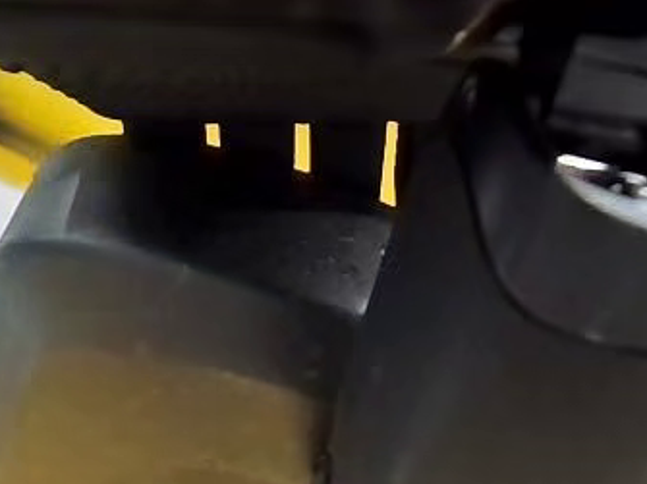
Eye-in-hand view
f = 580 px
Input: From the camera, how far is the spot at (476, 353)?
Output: By my estimate, the spot at (476, 353) is 7.3 centimeters from the camera.
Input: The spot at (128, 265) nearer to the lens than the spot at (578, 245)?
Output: no
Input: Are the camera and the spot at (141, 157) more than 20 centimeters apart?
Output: no
